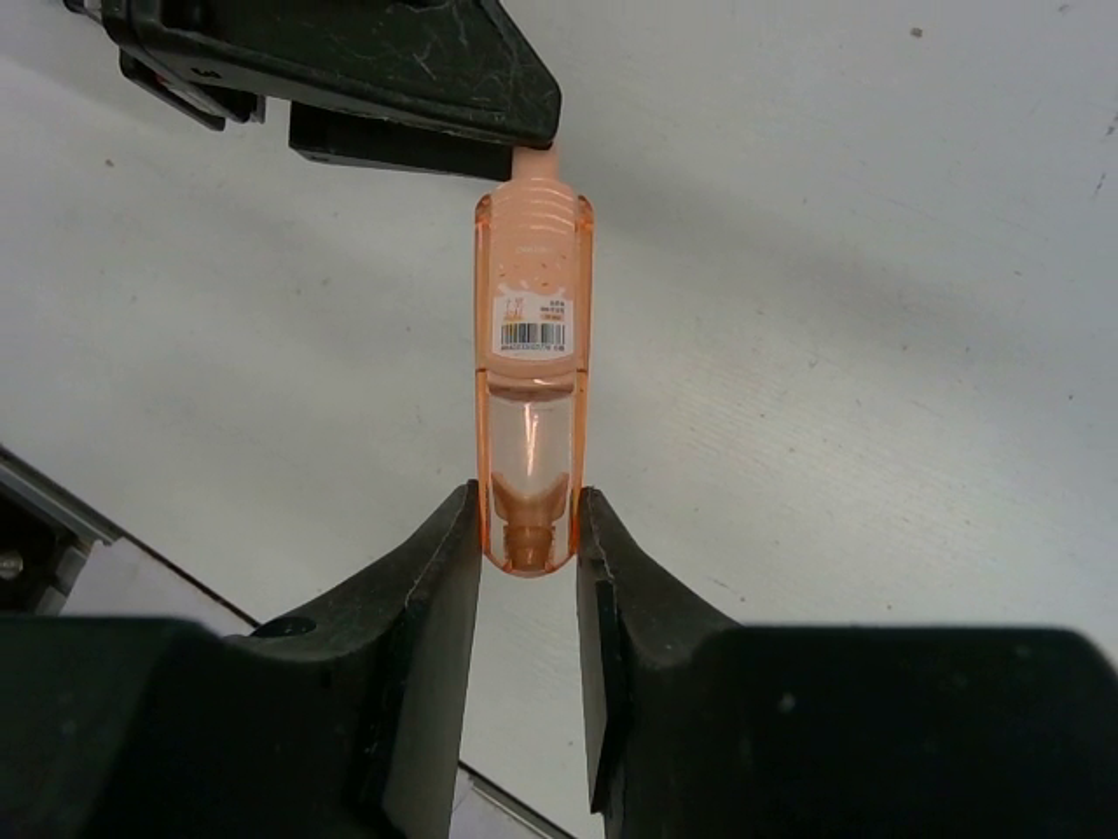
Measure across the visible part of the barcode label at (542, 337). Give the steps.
True span ≈ 1.3 cm
Endpoints: (502, 337), (565, 337)
Apparent span = 565 − 502 = 63 px
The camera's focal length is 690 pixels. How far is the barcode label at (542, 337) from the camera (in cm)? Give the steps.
Distance from the camera = focal length × true span ÷ apparent span = 690 × 1.3 ÷ 63 = 14.2 cm
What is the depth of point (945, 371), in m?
0.355
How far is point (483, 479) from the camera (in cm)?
14.2
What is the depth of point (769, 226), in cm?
38.3
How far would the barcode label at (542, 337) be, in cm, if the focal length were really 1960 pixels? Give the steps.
Distance from the camera = focal length × true span ÷ apparent span = 1960 × 1.3 ÷ 63 = 40.4 cm
